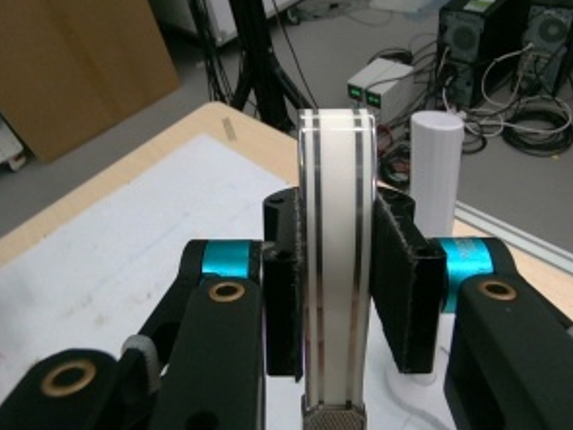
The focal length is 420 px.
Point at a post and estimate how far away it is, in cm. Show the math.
Location: (436, 170)
Opposite edges: (410, 175), (459, 175)
Span in the image = 459 - 410 = 49 px
Physical span ≈ 2.1 cm
Depth = focal length * physical span / span in the image = 420 * 2.1 / 49 = 18.0 cm
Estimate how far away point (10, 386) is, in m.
0.412
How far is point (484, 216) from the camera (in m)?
1.195
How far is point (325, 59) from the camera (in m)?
2.029
